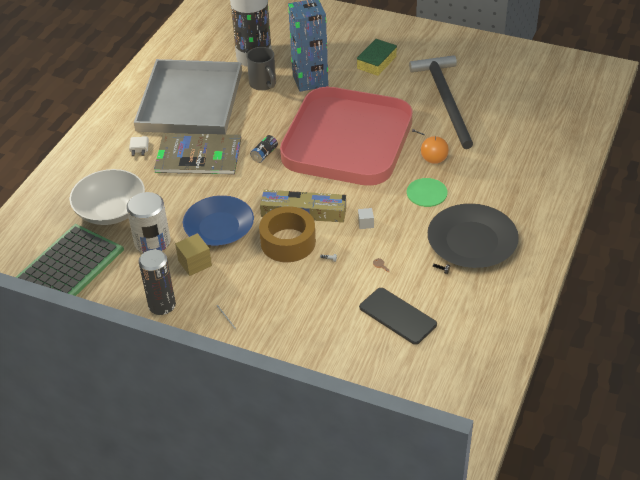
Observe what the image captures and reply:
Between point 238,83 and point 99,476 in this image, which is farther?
point 238,83

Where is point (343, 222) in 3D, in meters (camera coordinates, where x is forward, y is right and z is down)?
(2.223, 0.049, -0.036)

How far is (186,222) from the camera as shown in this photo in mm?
2212

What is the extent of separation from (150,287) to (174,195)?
34.8cm

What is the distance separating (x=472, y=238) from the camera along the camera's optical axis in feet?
7.133

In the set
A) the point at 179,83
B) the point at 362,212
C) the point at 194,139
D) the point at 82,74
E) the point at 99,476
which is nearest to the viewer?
the point at 99,476

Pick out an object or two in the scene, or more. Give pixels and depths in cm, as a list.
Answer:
- mug (261,68): 249.9 cm
- box (308,203): 221.6 cm

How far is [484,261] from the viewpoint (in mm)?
2118

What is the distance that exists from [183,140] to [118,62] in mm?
1500

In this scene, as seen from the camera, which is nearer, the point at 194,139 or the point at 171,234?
the point at 171,234

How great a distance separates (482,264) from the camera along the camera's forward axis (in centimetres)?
210.7

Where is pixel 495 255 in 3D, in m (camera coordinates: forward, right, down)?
(2.131, 0.348, 0.031)

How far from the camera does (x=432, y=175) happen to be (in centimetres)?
231.7

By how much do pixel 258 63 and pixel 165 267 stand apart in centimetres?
69.8

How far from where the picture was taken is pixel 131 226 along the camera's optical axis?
2.139m

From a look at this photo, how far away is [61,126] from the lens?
355.3 centimetres

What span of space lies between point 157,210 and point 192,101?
1.608 feet

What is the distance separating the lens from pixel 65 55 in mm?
3834
